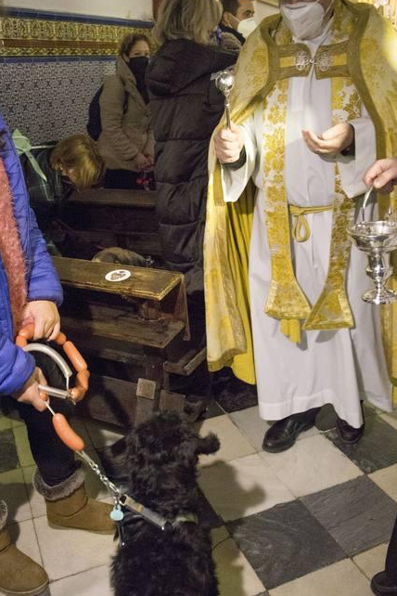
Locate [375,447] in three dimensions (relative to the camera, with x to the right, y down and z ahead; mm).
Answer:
(869, 731, 2700)

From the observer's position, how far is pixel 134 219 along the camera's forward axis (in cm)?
352

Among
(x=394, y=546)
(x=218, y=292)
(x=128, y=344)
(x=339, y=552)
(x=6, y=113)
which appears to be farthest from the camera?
(x=6, y=113)

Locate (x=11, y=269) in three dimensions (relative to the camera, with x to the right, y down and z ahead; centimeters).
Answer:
(-62, -9, 184)

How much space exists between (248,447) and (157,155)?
1.55 m

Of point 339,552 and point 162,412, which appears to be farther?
point 339,552

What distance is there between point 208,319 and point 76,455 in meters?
0.87

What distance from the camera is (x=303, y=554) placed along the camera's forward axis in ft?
6.96

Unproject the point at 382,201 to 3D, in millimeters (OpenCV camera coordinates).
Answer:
(772, -403, 2287)

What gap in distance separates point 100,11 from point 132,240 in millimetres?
2447

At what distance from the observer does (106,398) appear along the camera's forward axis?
2868 mm

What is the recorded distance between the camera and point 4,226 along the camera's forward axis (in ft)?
5.80

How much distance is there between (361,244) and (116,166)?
2457 millimetres

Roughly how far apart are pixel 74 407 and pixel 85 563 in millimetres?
829

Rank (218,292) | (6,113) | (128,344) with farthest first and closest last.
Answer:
(6,113) > (128,344) > (218,292)

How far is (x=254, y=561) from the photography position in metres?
2.11

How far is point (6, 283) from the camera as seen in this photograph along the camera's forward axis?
1758 mm

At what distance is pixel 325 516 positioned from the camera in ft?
7.54

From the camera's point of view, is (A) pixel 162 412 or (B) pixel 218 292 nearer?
(A) pixel 162 412

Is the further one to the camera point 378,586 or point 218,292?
point 218,292

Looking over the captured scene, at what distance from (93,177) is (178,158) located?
4.06 ft

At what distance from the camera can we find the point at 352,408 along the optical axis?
8.46 ft

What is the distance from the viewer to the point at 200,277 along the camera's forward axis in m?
2.95
